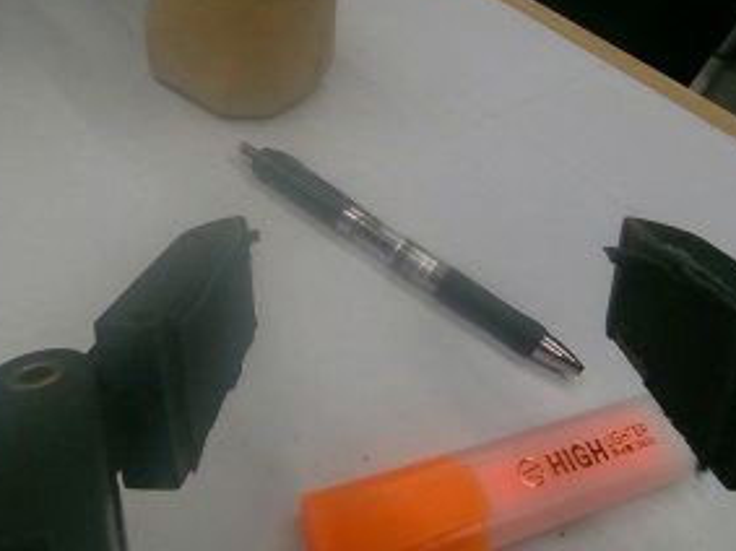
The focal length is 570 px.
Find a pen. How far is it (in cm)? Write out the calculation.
Position in the image: (409, 261)
Endpoints: (241, 145), (577, 373)
Size in the image = √((577 − 241)² + (373 − 145)²) = 406 px
Actual size ≈ 14.9 cm
Distance = focal length × actual size / size in the image = 570 × 14.9 / 406 = 20.9 cm
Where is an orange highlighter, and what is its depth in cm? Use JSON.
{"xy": [487, 479], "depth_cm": 14.0}
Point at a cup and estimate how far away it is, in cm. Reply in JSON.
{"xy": [240, 6], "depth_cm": 20.7}
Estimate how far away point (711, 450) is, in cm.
7.5
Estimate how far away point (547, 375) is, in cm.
18.7
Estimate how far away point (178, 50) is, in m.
0.226
